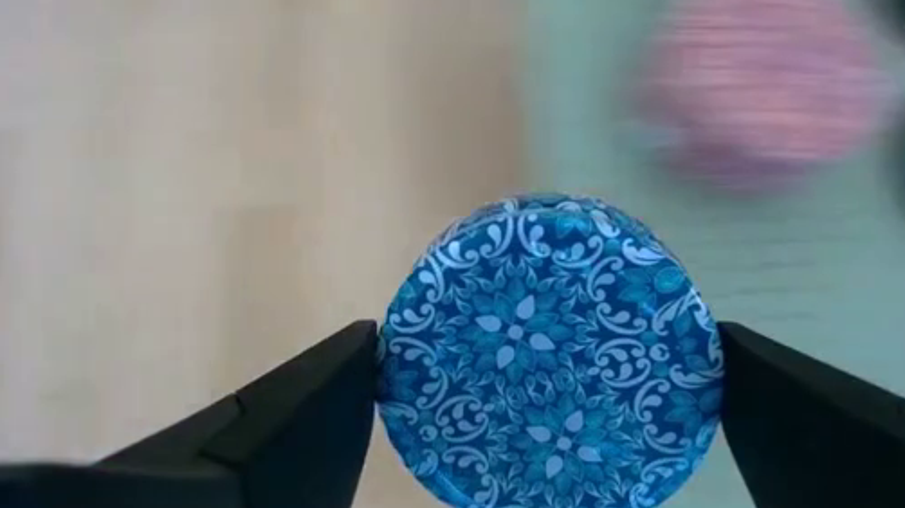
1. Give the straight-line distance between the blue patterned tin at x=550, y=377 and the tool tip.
About 1.2 centimeters straight-line.
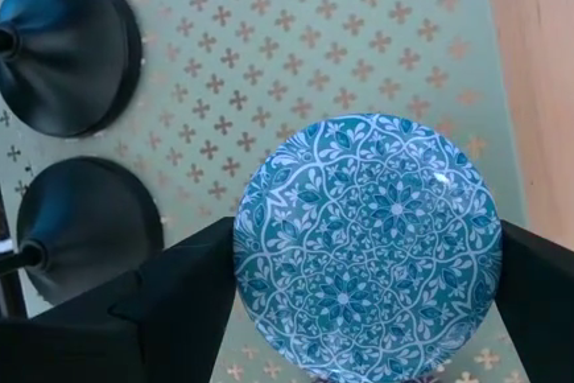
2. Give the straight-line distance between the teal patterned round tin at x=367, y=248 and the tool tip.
About 1.4 centimeters straight-line.
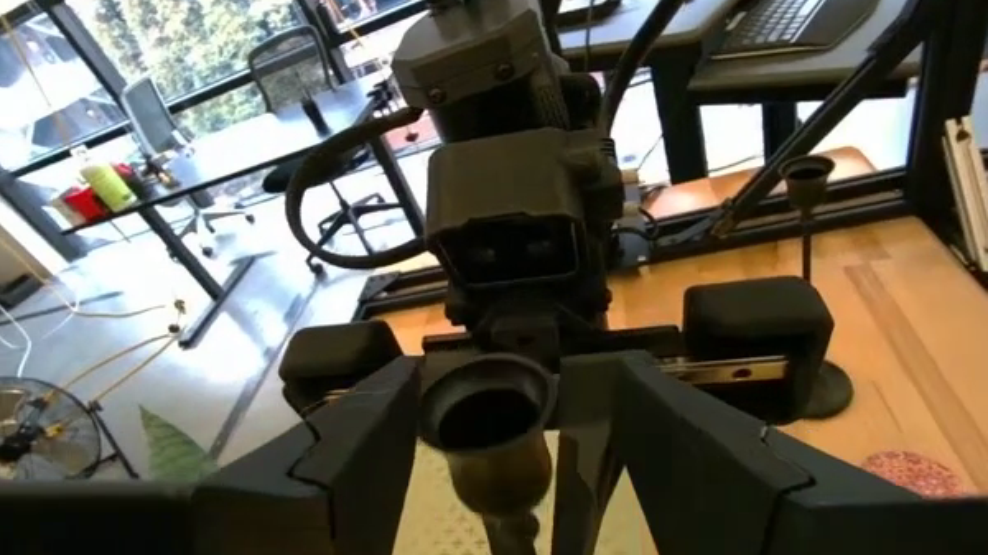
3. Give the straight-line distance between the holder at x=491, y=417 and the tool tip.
About 1.7 centimeters straight-line.
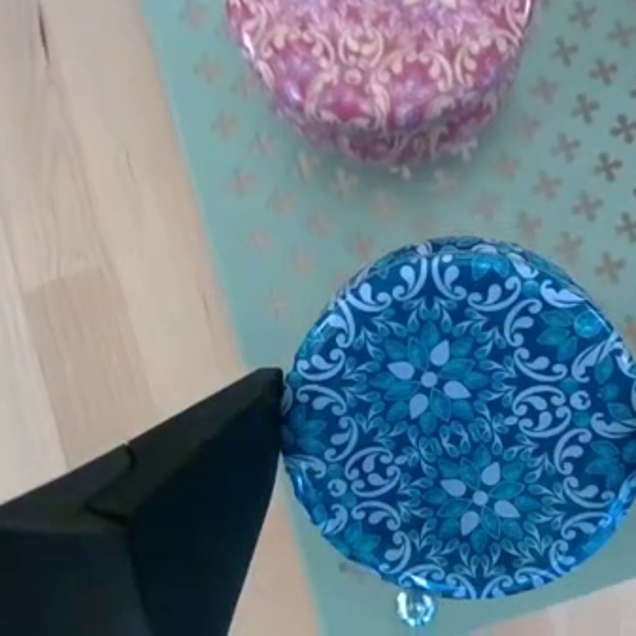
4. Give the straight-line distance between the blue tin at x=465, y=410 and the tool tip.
About 1.2 centimeters straight-line.
